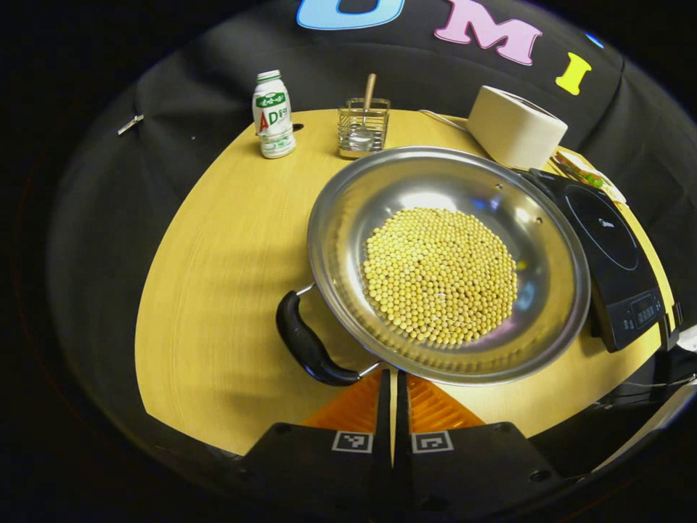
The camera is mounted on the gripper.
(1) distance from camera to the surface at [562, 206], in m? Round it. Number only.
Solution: 0.23
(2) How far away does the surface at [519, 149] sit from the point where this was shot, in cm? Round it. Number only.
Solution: 29
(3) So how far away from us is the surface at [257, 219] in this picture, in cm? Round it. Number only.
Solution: 30
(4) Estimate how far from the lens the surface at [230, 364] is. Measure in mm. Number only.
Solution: 192
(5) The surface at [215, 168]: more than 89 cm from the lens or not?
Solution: no
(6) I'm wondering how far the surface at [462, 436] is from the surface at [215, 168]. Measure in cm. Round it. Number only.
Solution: 54
